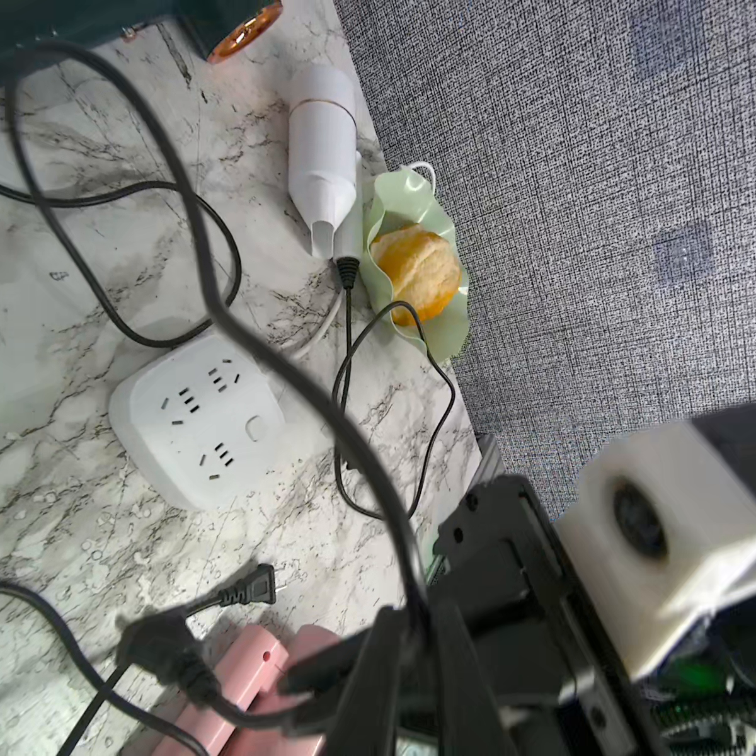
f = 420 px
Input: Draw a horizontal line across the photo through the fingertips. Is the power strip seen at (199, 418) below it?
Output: no
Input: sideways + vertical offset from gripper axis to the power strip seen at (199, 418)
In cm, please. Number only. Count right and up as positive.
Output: [-13.8, -5.5]
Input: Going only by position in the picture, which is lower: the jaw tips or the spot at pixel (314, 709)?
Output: the spot at pixel (314, 709)
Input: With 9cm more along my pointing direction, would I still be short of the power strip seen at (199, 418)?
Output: yes
